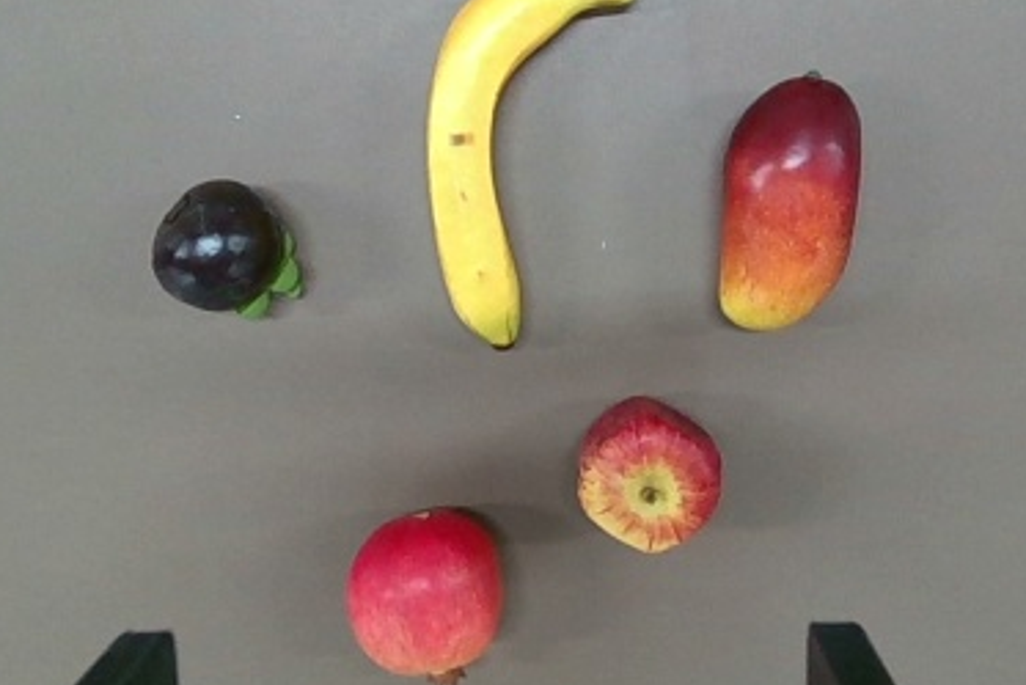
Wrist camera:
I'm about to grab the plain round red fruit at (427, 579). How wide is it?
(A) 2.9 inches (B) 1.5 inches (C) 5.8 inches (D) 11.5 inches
(A)
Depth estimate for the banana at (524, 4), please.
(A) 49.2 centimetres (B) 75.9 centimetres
(A)
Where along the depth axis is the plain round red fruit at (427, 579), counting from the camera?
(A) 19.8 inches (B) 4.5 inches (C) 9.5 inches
(A)
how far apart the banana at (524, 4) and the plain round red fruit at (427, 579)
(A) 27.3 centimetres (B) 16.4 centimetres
(A)
